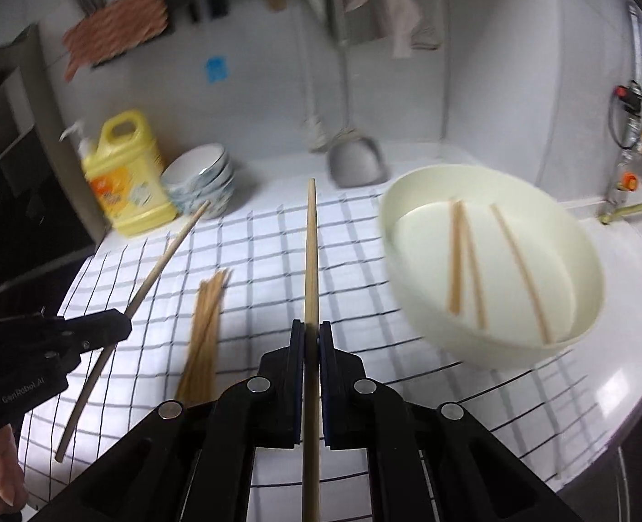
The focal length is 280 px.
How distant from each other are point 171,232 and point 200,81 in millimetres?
266

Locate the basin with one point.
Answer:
(582, 248)

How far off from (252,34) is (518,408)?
0.607 metres

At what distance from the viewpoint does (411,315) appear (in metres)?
0.252

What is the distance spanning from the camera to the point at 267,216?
1.356 ft

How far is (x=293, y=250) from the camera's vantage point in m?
0.375

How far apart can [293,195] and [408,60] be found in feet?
1.135

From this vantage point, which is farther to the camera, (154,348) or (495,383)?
(154,348)

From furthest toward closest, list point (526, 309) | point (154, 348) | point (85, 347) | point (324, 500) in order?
point (154, 348), point (526, 309), point (324, 500), point (85, 347)

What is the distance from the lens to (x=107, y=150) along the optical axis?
332 mm

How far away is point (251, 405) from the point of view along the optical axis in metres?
0.067

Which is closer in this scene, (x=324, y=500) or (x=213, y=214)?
(x=324, y=500)

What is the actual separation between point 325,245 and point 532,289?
27.5cm

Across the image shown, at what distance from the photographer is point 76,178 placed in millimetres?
380

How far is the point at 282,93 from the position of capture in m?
0.422

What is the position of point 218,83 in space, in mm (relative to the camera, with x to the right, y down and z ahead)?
(-171, -303, 383)

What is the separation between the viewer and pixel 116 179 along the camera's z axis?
36.4 cm

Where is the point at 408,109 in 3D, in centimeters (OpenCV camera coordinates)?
(17.7, -30.2, 48.0)
